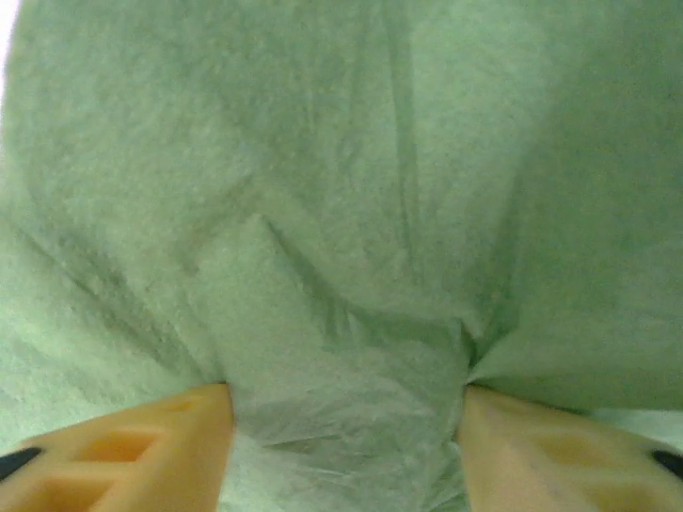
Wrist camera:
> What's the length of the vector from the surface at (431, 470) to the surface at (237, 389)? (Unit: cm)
Straight line: 4.3 centimetres.
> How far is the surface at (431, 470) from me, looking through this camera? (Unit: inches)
3.4 inches or so.
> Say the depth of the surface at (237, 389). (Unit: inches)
3.3 inches from the camera.
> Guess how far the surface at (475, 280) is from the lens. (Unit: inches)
Looks like 2.8 inches.
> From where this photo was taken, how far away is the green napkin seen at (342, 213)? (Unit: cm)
Somewhere near 6.8 centimetres.
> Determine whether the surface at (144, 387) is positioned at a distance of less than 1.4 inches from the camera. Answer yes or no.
No
